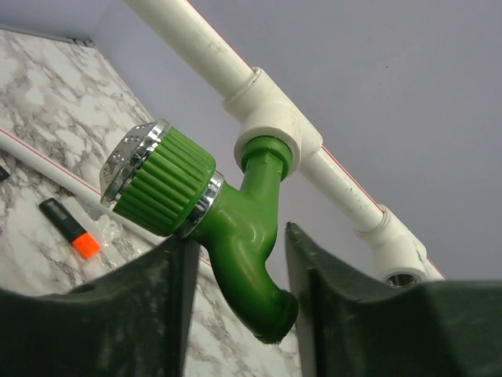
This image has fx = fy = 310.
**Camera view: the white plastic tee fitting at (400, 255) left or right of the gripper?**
Going by the photo, right.

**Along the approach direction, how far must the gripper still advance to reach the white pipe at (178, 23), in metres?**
Something like 0.095 metres.

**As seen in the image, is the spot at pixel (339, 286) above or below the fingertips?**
In the image, the spot at pixel (339, 286) is below the fingertips.

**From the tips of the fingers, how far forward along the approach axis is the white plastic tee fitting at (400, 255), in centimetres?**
Roughly 3.1 centimetres.

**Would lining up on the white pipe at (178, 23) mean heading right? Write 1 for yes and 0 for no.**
0

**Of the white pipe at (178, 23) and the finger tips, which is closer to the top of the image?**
The white pipe at (178, 23) is closer to the top edge than the finger tips.

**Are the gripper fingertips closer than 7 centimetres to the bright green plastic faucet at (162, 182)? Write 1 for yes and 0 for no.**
1

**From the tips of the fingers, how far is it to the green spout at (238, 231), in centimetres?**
It measures 2.9 centimetres.

